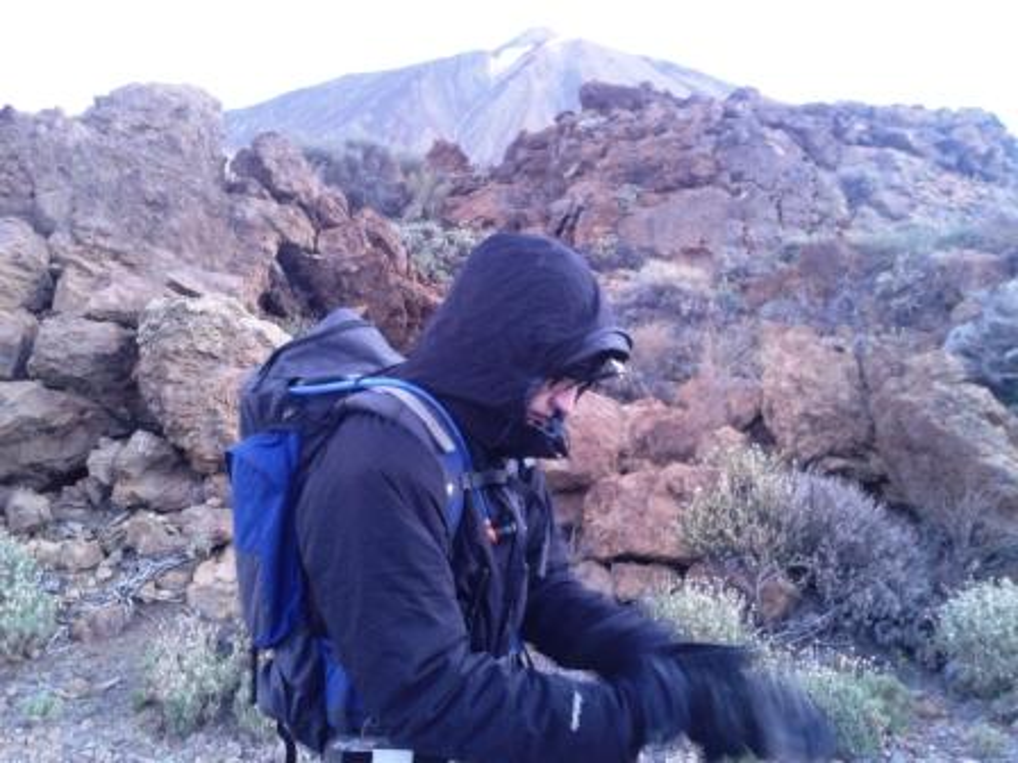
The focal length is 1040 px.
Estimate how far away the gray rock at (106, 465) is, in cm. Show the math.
Edge pixels: (109, 438), (97, 483)
Real size ≈ 27.0 cm
Size in the image = sqrt((109 - 97)^2 + (483 - 438)^2) = 47 px
Distance = focal length * real size / size in the image = 1040 * 27.0 / 47 = 597.4 cm
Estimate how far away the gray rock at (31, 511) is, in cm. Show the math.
Edge pixels: (4, 512), (52, 512)
Real size ≈ 26.6 cm
Size in the image = 52 - 4 = 48 px
Distance = focal length * real size / size in the image = 1040 * 26.6 / 48 = 576.3 cm
